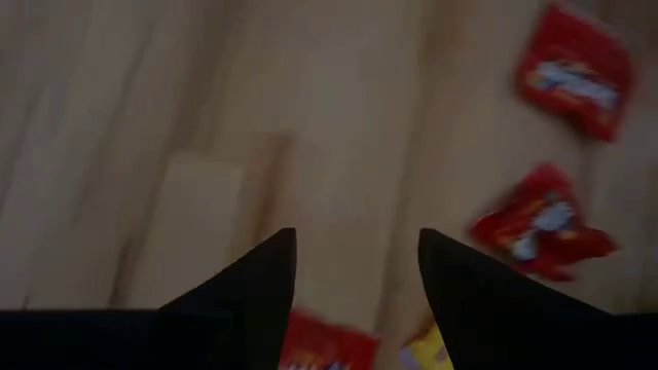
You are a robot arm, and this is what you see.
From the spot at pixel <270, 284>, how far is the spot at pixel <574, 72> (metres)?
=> Best guess: 0.251m.
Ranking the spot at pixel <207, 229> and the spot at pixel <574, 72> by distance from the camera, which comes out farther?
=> The spot at pixel <574, 72>, it's more distant.
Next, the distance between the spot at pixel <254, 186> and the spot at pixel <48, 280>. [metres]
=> approx 0.113m
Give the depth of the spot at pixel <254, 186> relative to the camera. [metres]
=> Close to 0.189m.
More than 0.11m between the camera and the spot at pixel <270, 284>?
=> No.
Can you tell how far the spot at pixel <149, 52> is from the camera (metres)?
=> That's 0.183m.
